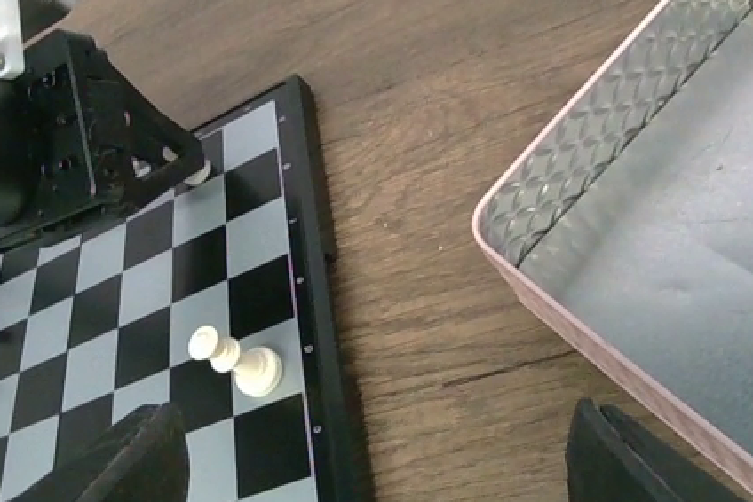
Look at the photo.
tool tip to the white pawn at (254, 368) (inches) = 6.8
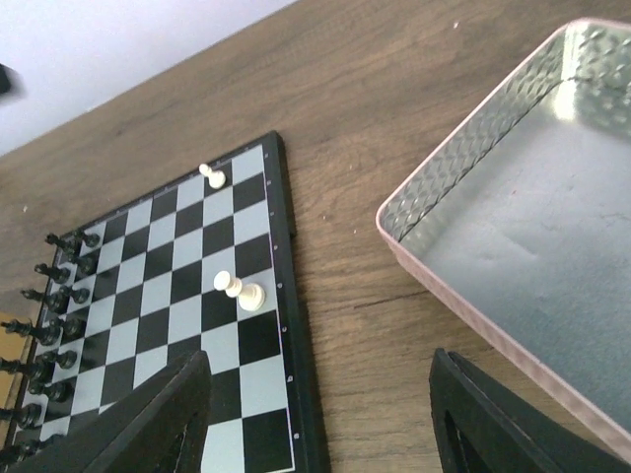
tool tip to the board at (154, 307) (inches) = 10.0
